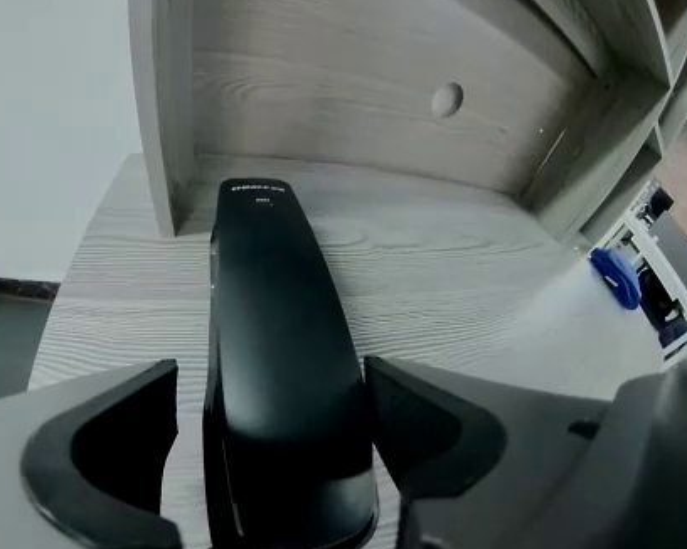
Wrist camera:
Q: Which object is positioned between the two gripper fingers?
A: The long black device
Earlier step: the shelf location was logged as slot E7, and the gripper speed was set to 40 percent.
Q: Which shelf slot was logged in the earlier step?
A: Slot E7
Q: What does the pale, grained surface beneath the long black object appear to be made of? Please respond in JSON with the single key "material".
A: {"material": "wood or wood-effect board"}
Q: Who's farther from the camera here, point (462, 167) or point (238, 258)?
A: point (462, 167)
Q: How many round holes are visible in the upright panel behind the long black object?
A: One hole
